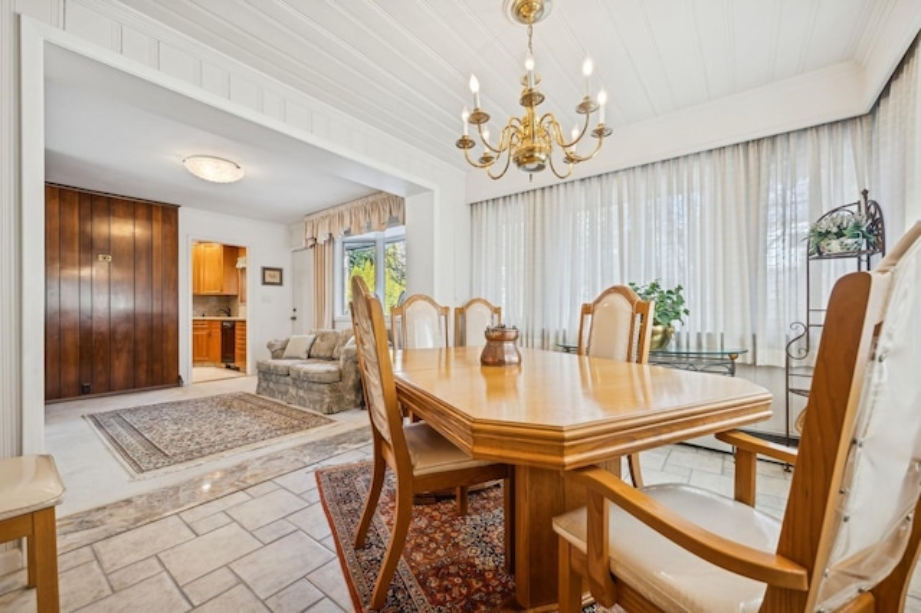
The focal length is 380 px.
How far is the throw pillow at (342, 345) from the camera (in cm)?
456.2
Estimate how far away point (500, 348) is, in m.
1.709
